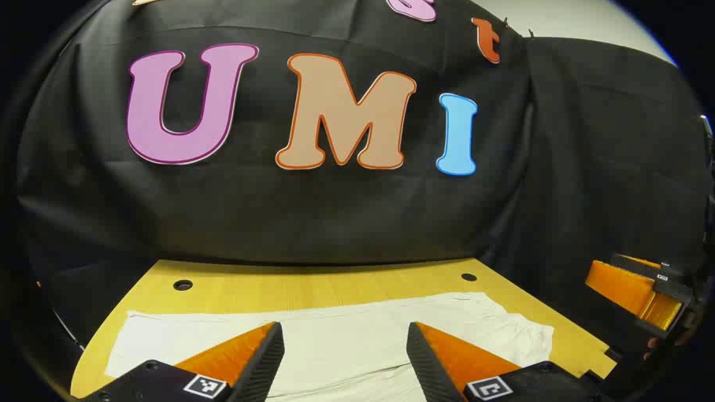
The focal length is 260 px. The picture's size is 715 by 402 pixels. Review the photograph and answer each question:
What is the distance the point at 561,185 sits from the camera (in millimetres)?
627

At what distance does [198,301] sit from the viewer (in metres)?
0.418

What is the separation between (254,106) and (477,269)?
78.2cm

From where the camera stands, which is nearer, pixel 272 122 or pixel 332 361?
pixel 332 361

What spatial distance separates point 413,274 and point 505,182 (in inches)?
18.76

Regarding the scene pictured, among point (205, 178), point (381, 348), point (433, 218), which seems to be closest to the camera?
point (381, 348)

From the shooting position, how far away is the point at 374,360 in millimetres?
321

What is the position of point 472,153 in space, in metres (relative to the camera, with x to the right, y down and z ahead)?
(0.337, -0.165, 0.678)

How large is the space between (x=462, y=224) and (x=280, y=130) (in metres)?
0.601

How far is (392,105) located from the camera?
0.560 metres

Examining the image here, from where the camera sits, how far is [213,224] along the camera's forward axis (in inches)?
21.10

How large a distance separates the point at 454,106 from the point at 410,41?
0.240 m

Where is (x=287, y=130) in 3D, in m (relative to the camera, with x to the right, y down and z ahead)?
(-0.150, -0.173, 0.508)

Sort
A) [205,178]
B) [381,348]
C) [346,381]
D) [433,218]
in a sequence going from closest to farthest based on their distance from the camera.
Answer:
[346,381]
[381,348]
[205,178]
[433,218]

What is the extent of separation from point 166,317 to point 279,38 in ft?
2.322

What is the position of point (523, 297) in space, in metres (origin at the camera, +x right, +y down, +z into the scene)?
(0.436, 0.275, 0.506)

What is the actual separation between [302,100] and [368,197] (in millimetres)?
308

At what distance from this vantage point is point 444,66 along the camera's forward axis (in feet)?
1.900

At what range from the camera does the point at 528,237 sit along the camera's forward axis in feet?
2.464

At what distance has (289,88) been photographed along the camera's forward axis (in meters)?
0.480

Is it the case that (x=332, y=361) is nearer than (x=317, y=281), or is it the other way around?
(x=332, y=361)

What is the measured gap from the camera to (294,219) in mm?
589
